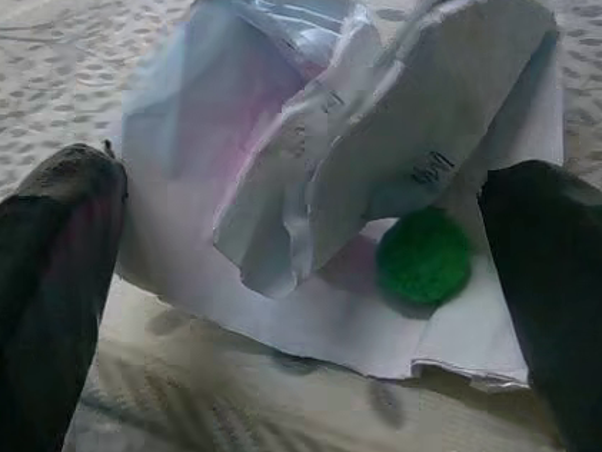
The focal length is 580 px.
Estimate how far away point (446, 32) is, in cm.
8.7
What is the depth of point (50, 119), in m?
0.152
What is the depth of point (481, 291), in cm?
9.7
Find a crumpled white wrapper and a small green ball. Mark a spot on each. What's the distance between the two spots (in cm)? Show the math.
Crumpled white wrapper: at (273, 87), depth ≈ 10.6 cm
Small green ball: at (422, 258), depth ≈ 9.9 cm
Offset in the image plane ≈ 3.9 cm
Depth offset = 10.6 - 9.9 = 0.7 cm
Distance = √(offset in the image plane² + depth offset²) = √(3.9² + 0.7²) = 4.0 cm
